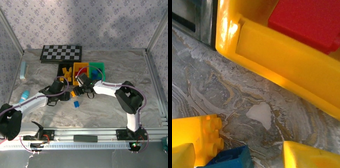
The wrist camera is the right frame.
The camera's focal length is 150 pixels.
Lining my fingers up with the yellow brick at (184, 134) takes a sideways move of 3.5 centimetres to the left.
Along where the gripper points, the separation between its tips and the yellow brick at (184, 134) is 0.8 centimetres.
